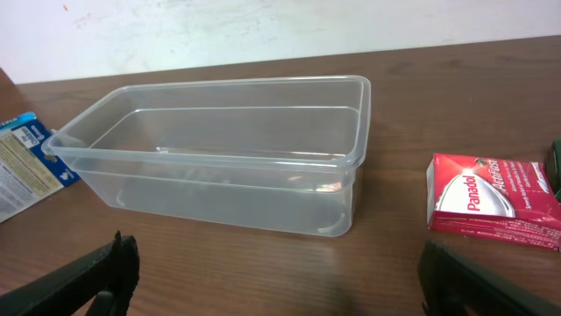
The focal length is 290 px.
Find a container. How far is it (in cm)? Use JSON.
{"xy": [230, 171], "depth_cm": 21.2}
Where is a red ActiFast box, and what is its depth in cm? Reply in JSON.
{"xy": [493, 202], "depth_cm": 21.7}
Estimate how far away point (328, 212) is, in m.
0.226
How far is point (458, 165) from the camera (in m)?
0.253
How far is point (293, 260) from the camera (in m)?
0.247
